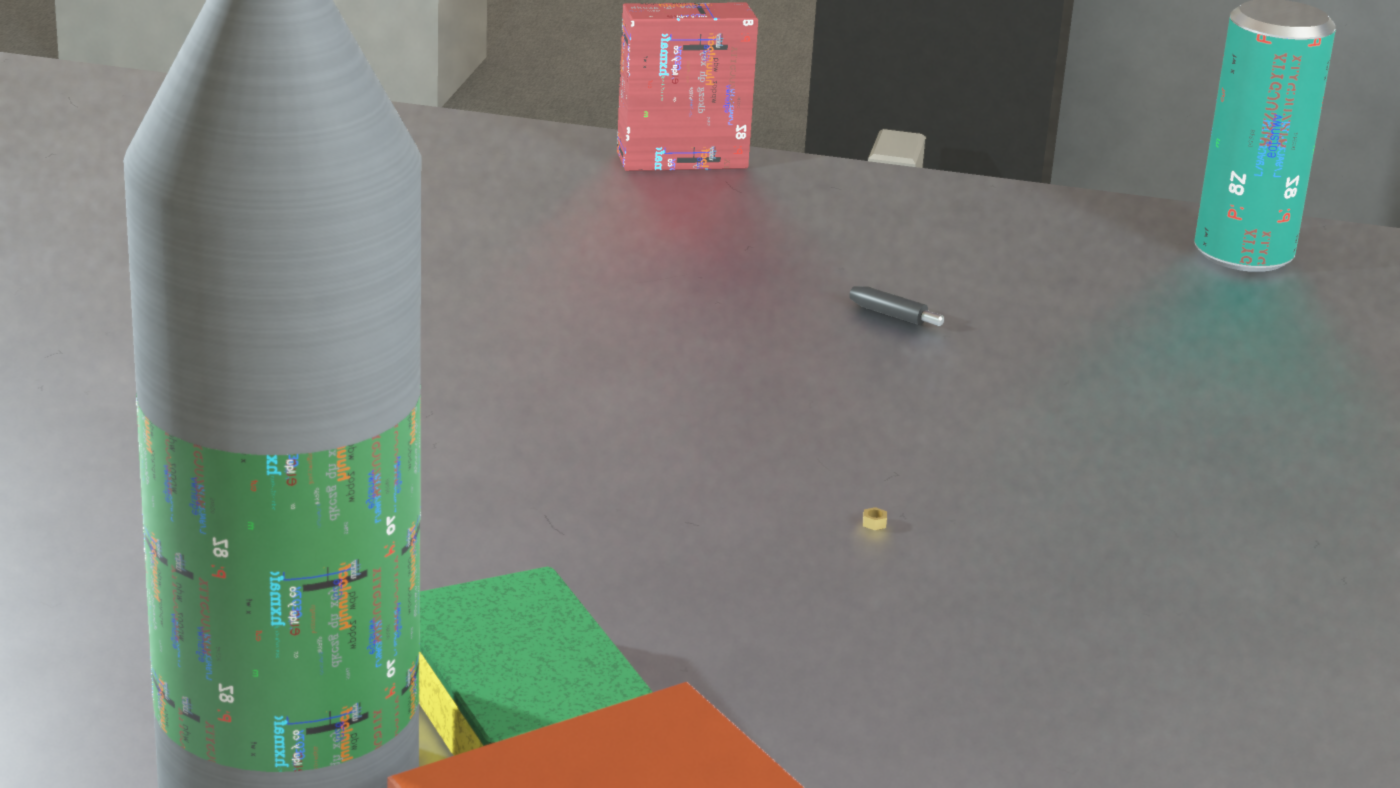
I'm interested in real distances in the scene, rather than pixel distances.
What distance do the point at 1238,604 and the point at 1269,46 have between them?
0.363 m

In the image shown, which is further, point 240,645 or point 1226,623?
point 1226,623

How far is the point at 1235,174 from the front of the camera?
126.7cm

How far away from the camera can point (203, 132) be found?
701 mm

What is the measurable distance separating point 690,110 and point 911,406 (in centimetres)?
29.9

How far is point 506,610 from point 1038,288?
452 millimetres

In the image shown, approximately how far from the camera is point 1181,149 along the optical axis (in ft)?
11.059

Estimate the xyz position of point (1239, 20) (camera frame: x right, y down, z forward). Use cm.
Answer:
(27.3, -18.9, 124.3)

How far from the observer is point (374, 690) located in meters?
0.788

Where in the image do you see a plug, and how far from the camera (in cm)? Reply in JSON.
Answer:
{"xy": [894, 305], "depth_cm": 120.8}

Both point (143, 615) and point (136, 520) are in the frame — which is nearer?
point (143, 615)

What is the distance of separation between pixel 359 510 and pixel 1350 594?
446 mm

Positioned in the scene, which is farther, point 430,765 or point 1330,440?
point 1330,440

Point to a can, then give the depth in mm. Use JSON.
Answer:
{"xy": [1264, 134], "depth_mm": 1252}

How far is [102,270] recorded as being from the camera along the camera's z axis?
1213mm

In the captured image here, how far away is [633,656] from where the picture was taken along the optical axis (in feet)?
3.047

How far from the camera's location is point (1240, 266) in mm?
1286

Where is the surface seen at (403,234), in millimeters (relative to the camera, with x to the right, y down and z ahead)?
(-88, -47, 730)

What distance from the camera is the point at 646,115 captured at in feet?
4.443
